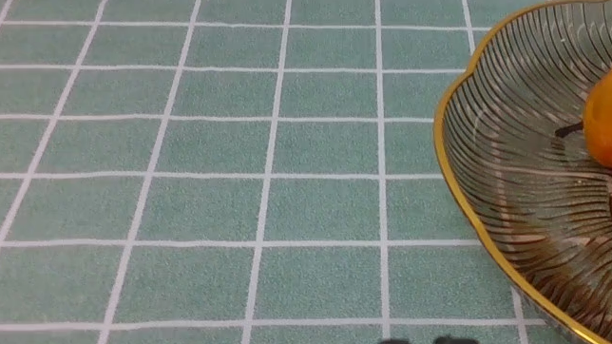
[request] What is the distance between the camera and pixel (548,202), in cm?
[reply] 33.4 cm
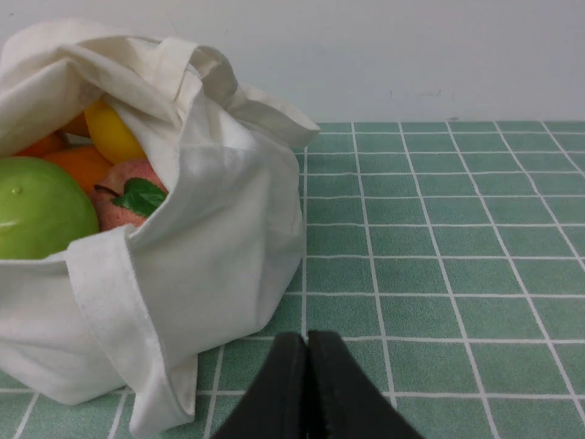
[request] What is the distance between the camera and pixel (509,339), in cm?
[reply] 34.0 cm
